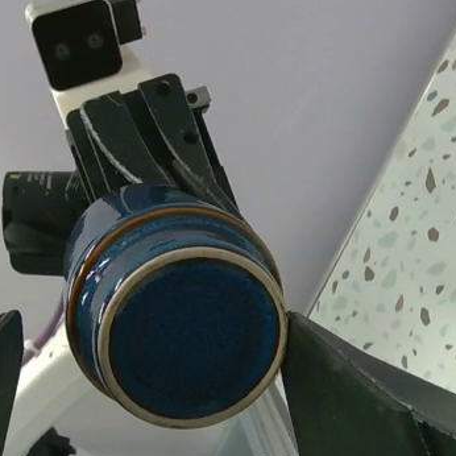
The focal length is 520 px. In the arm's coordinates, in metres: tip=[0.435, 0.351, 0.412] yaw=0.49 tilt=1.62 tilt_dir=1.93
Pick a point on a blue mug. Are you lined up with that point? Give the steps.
Blue mug: at (177, 322)
Where the gripper would land if lowered straight down: (149, 320)
Offset right in the image ≈ 0.015 m
Offset up in the image ≈ -0.012 m
Image right, in the arm's axes = (cos(yaw), sin(yaw)) = (cos(0.49), sin(0.49)) = (0.882, 0.471)
Image up, in the arm's axes = (-sin(yaw), cos(yaw)) = (-0.471, 0.882)
Move = offset right × image right + offset up × image up = 0.015 × (0.882, 0.471) + (-0.012) × (-0.471, 0.882) = (0.019, -0.004) m
New position = tip + move = (0.435, 0.351) + (0.019, -0.004) = (0.454, 0.347) m
Distance to move = √(0.019² + (-0.004)²) = 0.019 m
Lined up (within 0.02 m)? 0.019 < 0.02, so yes
